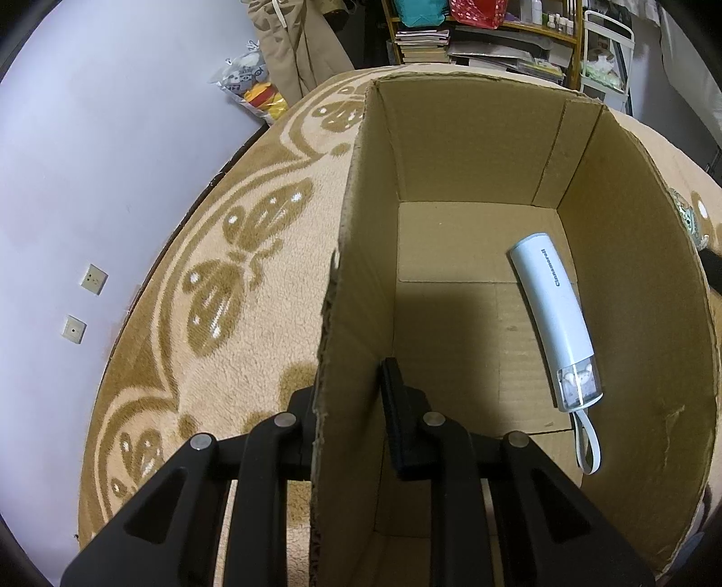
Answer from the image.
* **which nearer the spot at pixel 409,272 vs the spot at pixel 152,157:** the spot at pixel 409,272
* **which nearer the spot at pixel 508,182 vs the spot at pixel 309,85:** the spot at pixel 508,182
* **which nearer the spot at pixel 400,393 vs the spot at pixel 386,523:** the spot at pixel 400,393
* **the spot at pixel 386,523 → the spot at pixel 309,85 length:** 1.195 meters
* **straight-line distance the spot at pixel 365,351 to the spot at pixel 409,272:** 0.100 meters
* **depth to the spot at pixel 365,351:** 0.099 meters
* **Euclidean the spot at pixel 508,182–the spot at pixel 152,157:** 1.073 meters
